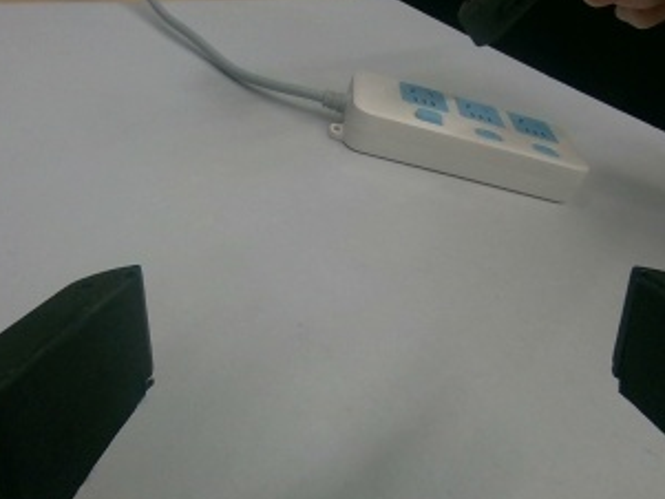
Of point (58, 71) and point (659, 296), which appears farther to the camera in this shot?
point (58, 71)

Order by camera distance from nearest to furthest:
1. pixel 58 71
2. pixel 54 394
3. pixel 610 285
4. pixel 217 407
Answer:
pixel 54 394, pixel 217 407, pixel 610 285, pixel 58 71

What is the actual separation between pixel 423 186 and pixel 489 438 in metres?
0.165

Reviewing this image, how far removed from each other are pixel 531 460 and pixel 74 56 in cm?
34.8

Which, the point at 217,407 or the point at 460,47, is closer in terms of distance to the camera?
the point at 217,407

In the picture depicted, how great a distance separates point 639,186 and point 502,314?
0.244 m

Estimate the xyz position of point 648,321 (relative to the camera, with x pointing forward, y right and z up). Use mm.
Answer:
(80, 54, -12)

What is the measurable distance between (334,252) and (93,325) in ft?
0.559

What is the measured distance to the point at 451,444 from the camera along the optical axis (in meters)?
0.175

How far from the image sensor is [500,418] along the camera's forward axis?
0.189 meters

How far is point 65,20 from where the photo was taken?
349 millimetres

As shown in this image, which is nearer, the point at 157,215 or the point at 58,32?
the point at 157,215

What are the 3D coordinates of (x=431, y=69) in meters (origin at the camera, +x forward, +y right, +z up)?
(0.464, 0.097, 0.175)

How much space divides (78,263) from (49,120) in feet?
0.364

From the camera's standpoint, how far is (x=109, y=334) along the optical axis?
0.074 meters

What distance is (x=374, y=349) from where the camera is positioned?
19.9cm

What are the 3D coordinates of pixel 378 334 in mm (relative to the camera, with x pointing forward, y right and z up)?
(205, 20, -36)

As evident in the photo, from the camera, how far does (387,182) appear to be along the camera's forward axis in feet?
0.973

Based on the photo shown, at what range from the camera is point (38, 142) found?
0.243 m

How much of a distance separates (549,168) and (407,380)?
19.7cm

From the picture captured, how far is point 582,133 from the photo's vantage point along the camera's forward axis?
0.441m

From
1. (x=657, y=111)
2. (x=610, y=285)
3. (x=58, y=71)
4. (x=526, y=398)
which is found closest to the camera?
(x=526, y=398)

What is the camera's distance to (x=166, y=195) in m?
0.237
